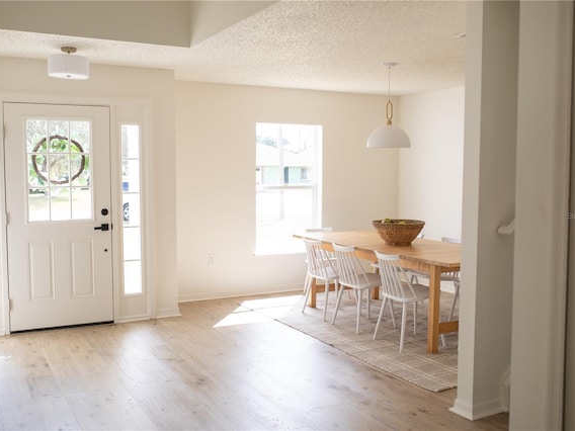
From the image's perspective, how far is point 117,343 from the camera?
16.3 ft

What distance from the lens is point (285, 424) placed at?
11.0ft

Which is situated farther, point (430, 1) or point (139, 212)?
point (139, 212)

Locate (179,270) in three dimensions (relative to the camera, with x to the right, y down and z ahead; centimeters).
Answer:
(-120, 61, 654)

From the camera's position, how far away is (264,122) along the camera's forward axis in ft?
22.9

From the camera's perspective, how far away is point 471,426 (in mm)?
3374

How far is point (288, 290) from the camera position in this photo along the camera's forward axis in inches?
283

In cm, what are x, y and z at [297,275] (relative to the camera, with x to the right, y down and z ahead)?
(12, 75, 731)

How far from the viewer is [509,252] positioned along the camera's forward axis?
3536 mm

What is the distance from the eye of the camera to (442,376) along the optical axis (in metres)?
4.18

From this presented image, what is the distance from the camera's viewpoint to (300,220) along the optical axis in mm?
7522

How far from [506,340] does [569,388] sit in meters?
1.03

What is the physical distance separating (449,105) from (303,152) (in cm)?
185

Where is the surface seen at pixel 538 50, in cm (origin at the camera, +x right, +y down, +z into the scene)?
(106, -70, 251)

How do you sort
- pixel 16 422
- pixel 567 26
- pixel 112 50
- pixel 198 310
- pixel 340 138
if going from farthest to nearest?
pixel 340 138 → pixel 198 310 → pixel 112 50 → pixel 16 422 → pixel 567 26

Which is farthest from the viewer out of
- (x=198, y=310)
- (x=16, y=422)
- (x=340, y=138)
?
(x=340, y=138)

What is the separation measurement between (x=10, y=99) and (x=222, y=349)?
9.27 ft

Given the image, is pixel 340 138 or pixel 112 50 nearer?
pixel 112 50

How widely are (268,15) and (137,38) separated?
134 centimetres

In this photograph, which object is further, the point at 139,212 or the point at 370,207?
the point at 370,207

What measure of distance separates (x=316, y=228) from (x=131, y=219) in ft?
7.85

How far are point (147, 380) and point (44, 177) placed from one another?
2277mm

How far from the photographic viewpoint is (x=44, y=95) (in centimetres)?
521
